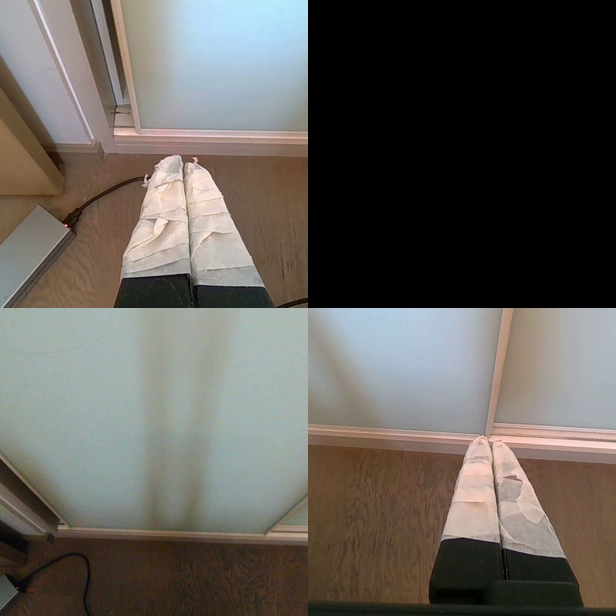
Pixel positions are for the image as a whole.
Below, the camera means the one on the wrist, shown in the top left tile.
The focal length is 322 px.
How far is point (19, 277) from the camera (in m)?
0.65
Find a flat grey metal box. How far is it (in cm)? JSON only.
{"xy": [22, 259], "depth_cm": 67.0}
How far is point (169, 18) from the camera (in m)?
0.48
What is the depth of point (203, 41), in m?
0.52
